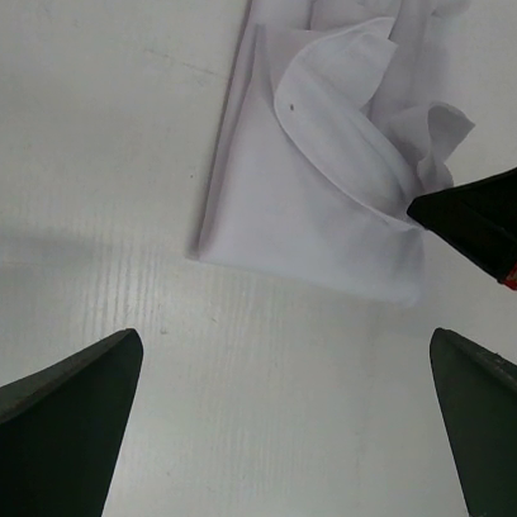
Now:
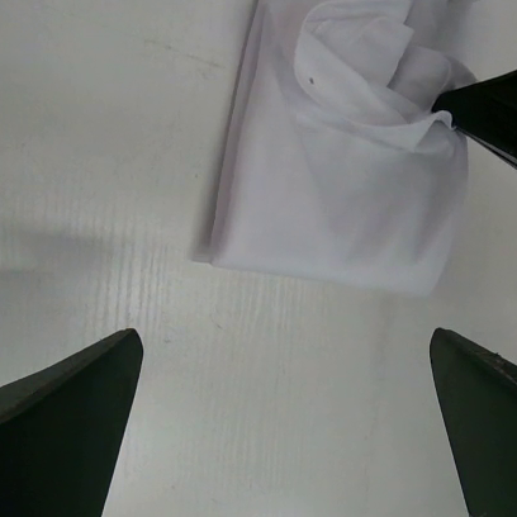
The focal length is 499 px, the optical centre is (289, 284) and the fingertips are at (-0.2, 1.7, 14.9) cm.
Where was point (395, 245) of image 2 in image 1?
[379, 255]
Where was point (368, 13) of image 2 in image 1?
[353, 31]
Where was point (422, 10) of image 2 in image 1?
[406, 24]
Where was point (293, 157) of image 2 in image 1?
[282, 165]
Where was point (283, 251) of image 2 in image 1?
[274, 250]
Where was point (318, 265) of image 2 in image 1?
[308, 265]
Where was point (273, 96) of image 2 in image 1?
[262, 111]
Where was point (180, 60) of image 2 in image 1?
[177, 68]
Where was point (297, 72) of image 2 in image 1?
[277, 102]
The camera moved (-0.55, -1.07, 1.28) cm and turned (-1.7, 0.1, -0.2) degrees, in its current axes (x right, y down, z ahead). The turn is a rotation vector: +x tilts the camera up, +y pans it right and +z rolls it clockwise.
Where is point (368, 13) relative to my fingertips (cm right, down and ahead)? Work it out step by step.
Match in image 1: (353, 31)
Lens distortion: small
With the camera's turn undone = (353, 31) rotated by (1.7, -0.1, 0.2) degrees = (354, 12)
Disparity in x = 354 − 368 = -14 px
Pixels from centre = 354 − 289 = 65 px
Depth = (focal length × move right − pixels from centre × move ahead) ÷ disparity = (499 × (-0.55) − 65 × 1.28) ÷ (-14) = (-274.45 − 83.2) ÷ (-14) = -357.65 ÷ (-14) = 25.5 cm
Right of the camera ≈ 4.0 cm
Down from the camera ≈ -14.0 cm
From the fingertips = (right, down, depth) − fingertips = (4.0, -14.0, 25.5) − (-0.2, 1.7, 14.9) = (4.2, -15.7, 10.6) cm
Between the fingers? no
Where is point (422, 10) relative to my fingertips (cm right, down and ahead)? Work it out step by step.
Match in image 1: (406, 24)
Lens distortion: small
With the camera's turn undone = (406, 24) rotated by (1.7, -0.1, 0.2) degrees = (408, 5)
Disparity in x = 408 − 422 = -14 px
Pixels from centre = 408 − 289 = 119 px
Depth = (focal length × move right − pixels from centre × move ahead) ÷ disparity = (499 × (-0.55) − 119 × 1.28) ÷ (-14) = (-274.45 − 152.32) ÷ (-14) = -426.77 ÷ (-14) = 30.5 cm
Right of the camera ≈ 8.2 cm
Down from the camera ≈ -17.0 cm
From the fingertips = (right, down, depth) − fingertips = (8.2, -17.0, 30.5) − (-0.2, 1.7, 14.9) = (8.4, -18.7, 15.6) cm
Between the fingers? no
